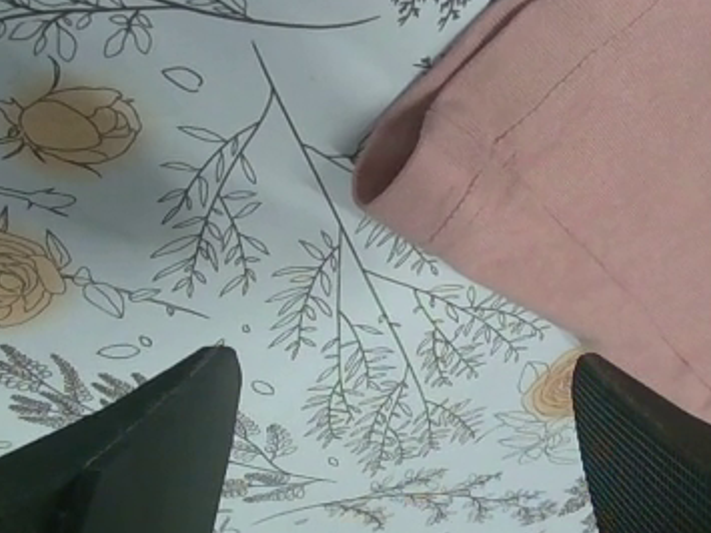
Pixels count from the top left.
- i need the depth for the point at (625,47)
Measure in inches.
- 6.1 inches
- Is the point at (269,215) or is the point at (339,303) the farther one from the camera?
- the point at (339,303)
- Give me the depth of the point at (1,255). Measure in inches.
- 6.0 inches
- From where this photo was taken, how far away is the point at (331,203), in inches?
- 6.6 inches
